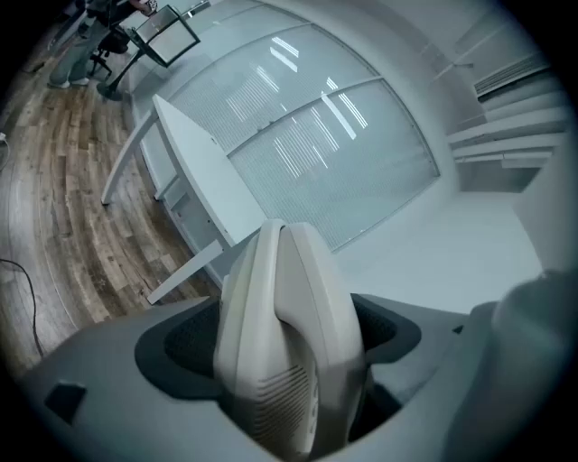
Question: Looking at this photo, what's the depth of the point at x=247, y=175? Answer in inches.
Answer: 37.5 inches

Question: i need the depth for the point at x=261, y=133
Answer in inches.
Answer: 35.1 inches

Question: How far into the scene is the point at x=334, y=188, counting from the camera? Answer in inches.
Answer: 36.8 inches

